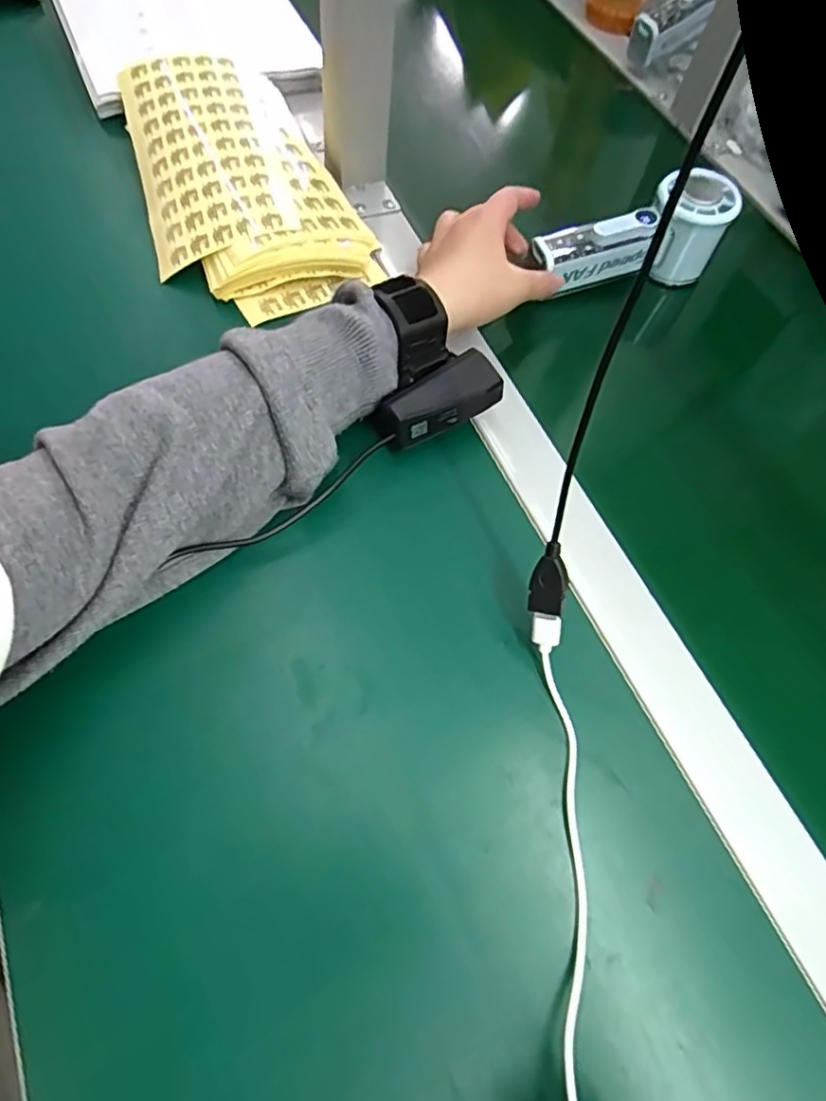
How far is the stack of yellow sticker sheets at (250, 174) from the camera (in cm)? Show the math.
Endpoints: (200, 54), (259, 326)
True size ≈ 20.6 cm
Size in the image = √((259 - 200)² + (326 - 54)²) = 278 px
Focal length ≈ 610 px
Distance from the camera = focal length · true size / size in the image = 610 · 20.6 / 278 = 45.2 cm
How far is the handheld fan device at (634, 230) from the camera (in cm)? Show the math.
Endpoints: (555, 294), (743, 204)
True size ≈ 15.1 cm
Size in the image = √((743 - 555)² + (294 - 204)²) = 208 px
Distance from the camera = focal length · true size / size in the image = 610 · 15.1 / 208 = 44.3 cm
